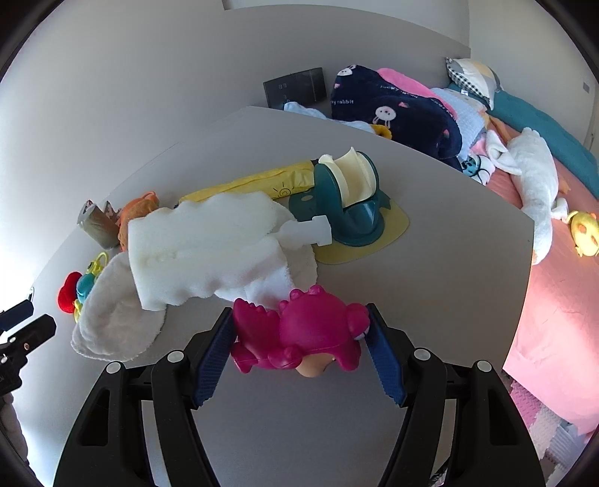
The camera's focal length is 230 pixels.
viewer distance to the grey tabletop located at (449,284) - 5.0 inches
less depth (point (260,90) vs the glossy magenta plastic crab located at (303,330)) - the glossy magenta plastic crab located at (303,330)
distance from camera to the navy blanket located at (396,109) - 13.6 inches
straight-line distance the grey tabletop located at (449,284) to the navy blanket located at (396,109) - 14.7 inches
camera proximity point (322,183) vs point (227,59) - point (322,183)
